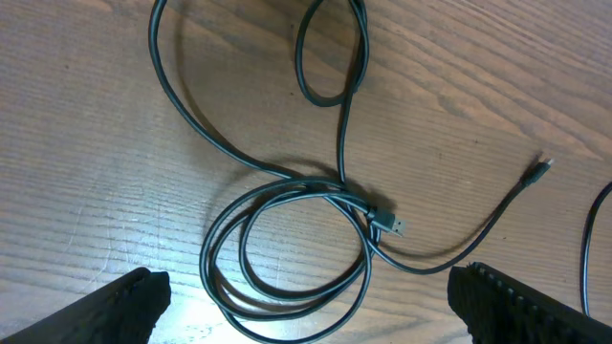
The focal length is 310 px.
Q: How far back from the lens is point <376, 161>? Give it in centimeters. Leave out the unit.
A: 24.5
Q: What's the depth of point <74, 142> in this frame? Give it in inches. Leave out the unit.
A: 7.4
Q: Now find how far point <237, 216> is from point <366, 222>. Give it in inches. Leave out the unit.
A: 4.0
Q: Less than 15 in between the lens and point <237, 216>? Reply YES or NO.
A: YES.
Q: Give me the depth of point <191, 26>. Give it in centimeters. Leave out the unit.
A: 19.8
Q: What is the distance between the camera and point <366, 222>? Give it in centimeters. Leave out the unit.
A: 24.8
